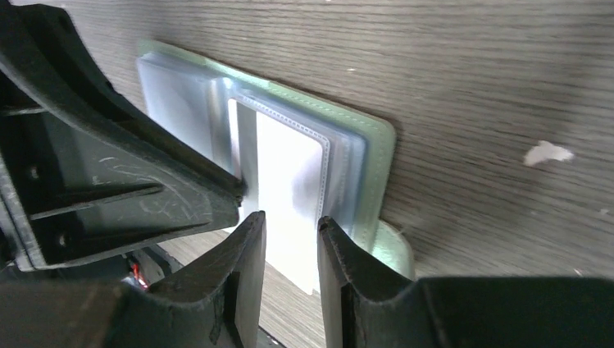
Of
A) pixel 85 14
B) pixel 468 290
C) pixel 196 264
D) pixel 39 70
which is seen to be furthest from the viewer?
pixel 85 14

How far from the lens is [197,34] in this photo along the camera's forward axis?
169 mm

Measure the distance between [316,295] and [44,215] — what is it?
5.33 inches

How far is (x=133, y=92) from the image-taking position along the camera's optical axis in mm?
242

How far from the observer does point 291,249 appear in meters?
0.177

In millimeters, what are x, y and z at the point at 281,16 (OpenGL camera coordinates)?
(-10, 59, -132)

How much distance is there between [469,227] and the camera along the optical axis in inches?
4.68

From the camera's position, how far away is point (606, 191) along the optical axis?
0.090 metres

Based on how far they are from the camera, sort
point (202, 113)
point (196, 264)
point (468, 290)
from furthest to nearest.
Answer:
point (202, 113) > point (196, 264) > point (468, 290)

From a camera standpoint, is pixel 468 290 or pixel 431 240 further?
pixel 431 240

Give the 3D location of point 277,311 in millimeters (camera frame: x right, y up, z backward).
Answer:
(-20, -93, -238)

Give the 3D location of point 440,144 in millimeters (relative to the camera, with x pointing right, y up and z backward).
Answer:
(42, 9, -113)

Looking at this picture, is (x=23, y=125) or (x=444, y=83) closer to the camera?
(x=444, y=83)

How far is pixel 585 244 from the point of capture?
98mm

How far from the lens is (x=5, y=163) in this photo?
119 mm

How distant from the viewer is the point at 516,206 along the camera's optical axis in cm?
10.6

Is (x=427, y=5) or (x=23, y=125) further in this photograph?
(x=23, y=125)

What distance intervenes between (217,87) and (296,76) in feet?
0.156

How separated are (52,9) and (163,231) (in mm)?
108

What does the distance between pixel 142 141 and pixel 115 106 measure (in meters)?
0.030

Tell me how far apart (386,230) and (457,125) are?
0.170 ft

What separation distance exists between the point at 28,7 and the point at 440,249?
191mm

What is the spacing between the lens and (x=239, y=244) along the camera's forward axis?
4.12 inches
